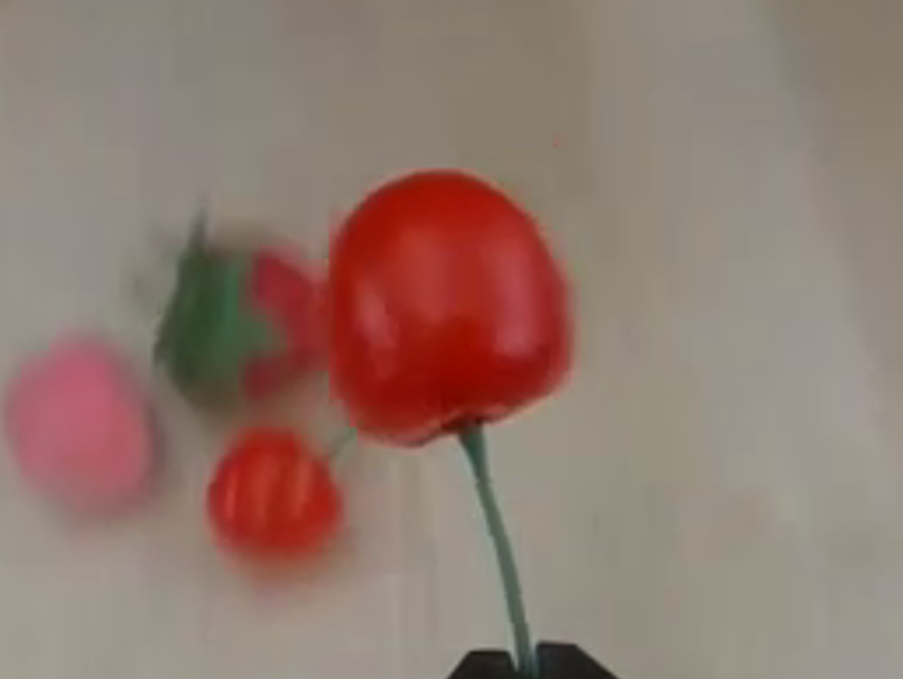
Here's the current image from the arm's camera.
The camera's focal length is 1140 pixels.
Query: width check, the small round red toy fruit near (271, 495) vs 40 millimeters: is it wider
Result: No
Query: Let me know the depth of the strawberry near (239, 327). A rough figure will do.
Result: The strawberry near (239, 327) sits about 0.22 meters away.
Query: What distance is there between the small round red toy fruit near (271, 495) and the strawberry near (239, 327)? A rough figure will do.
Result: Somewhere around 0.03 meters.
